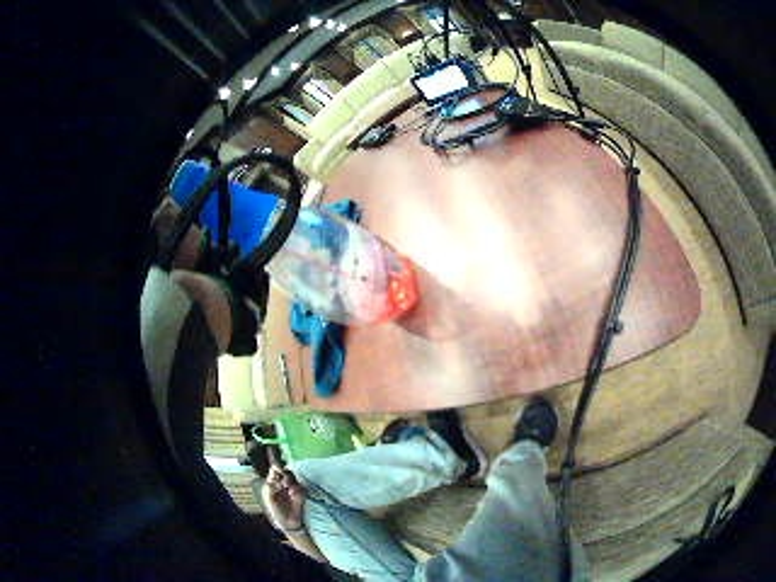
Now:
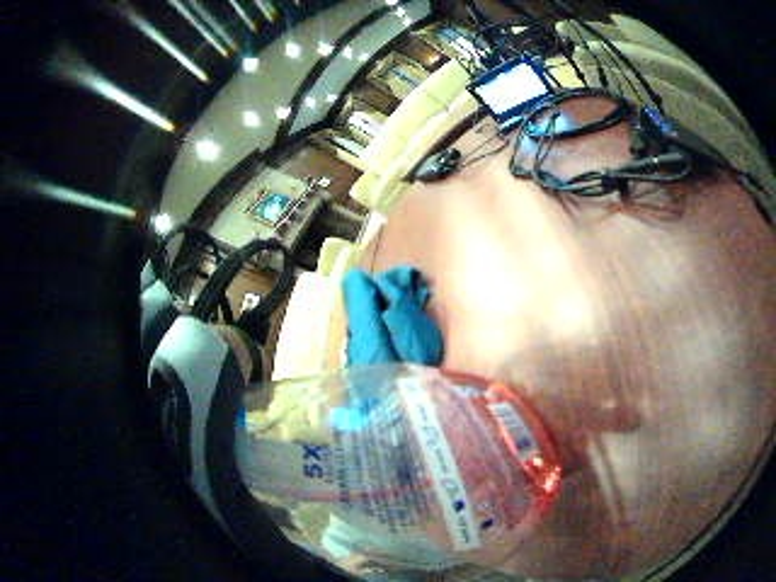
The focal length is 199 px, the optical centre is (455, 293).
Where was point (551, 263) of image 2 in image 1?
[430, 185]
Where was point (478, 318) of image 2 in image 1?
[388, 220]
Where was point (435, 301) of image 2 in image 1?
[363, 221]
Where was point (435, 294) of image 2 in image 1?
[363, 216]
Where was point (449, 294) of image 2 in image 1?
[373, 214]
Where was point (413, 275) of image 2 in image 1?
[350, 204]
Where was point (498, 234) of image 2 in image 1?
[406, 176]
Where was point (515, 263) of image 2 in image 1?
[412, 189]
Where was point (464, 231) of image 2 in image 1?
[387, 178]
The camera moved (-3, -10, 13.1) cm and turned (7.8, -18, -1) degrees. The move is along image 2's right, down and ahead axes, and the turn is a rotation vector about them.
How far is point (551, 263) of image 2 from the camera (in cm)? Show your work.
Match in image 1: (430, 185)
Lens distortion: too large to triangulate
Estimated depth ≈ 16.0 cm
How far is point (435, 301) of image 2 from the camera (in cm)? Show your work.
Match in image 1: (363, 221)
Lens distortion: too large to triangulate
Estimated depth ≈ 25.1 cm
